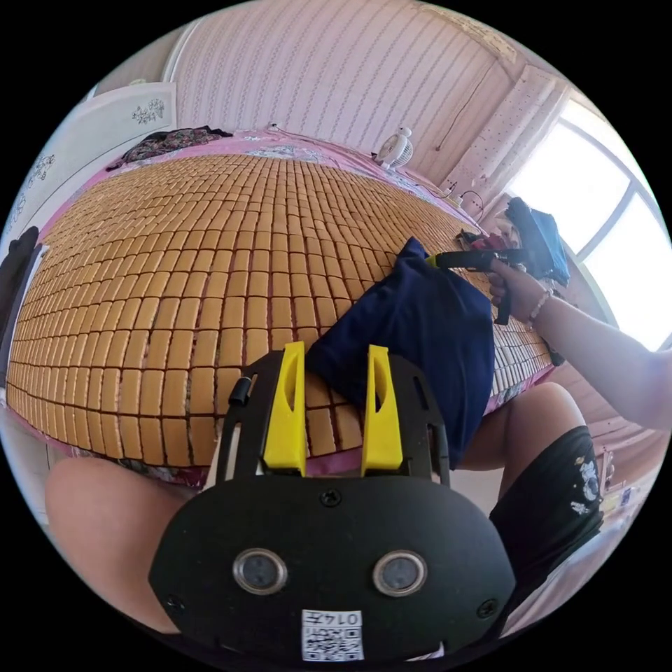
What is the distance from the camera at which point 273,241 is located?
0.880 ft

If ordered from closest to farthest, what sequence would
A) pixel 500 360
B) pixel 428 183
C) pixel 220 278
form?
pixel 220 278, pixel 500 360, pixel 428 183

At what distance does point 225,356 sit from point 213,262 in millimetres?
136

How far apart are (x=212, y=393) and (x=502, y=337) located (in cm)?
55.1

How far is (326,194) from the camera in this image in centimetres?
43.0

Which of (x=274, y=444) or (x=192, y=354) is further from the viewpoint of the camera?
(x=192, y=354)

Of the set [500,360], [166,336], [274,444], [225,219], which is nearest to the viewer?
[274,444]

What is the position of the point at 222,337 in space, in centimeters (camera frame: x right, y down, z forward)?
(-11.4, -0.5, 17.8)

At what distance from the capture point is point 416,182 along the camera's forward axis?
3.497 feet

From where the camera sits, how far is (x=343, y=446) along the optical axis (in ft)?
0.557

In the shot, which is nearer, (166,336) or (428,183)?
(166,336)

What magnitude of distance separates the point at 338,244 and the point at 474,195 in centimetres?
209.3

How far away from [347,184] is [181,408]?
2.327ft

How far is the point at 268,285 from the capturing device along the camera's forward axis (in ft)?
0.742

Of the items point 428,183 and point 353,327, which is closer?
point 353,327

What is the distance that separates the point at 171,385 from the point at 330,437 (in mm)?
154

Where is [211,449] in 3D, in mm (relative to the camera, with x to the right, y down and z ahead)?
(-104, 88, 128)

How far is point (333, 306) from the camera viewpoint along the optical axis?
0.791ft

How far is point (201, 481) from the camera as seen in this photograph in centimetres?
12.2

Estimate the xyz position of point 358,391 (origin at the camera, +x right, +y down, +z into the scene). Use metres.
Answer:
(0.020, 0.047, 0.184)

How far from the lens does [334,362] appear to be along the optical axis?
189mm

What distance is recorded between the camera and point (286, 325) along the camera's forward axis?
0.681ft

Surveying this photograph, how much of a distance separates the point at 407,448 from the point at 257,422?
0.192 feet
